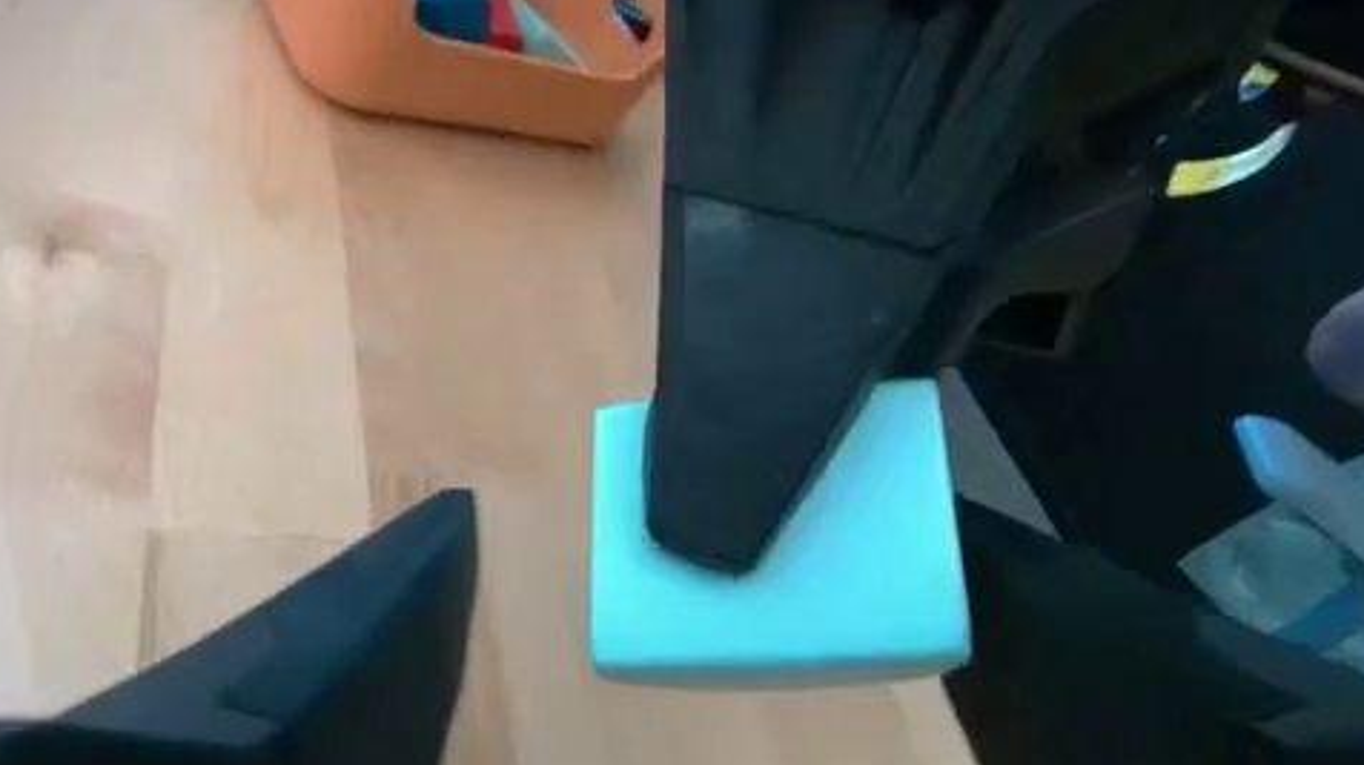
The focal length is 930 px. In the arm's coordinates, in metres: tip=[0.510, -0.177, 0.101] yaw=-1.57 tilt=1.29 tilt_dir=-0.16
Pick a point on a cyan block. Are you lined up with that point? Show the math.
Cyan block: at (783, 548)
Going straight down, the gripper lands at: (690, 547)
Gap right in the picture ~ 0.001 m
Gap up in the picture ~ -0.012 m
Picture right, in the arm's axes = (cos(yaw), sin(yaw)) = (cos(-1.57), sin(-1.57)) = (0.001, -1.000)
Picture up, in the arm's axes = (-sin(yaw), cos(yaw)) = (1.000, 0.001)
Move = gap right * picture right + gap up * picture up = 0.001 * (0.001, -1.000) + (-0.012) * (1.000, 0.001) = (-0.012, -0.001) m
Target = tip + move = (0.510, -0.177) + (-0.012, -0.001) = (0.498, -0.178) m
Distance to move = sqrt((-0.012)**2 + (-0.001)**2) = 0.012 m
Lined up (within 0.02 m)? 0.012 < 0.02, so yes
